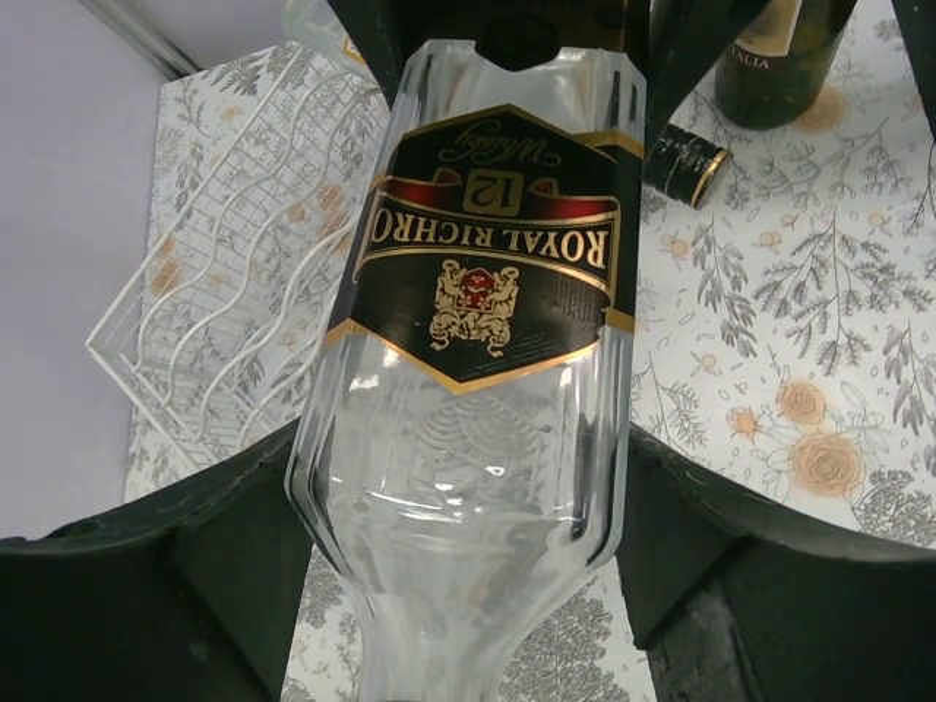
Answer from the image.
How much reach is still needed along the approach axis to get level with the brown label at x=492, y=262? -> 1.0 centimetres
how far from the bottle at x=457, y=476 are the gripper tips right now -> 4.3 centimetres
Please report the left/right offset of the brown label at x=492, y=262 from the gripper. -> right: 0.6 centimetres
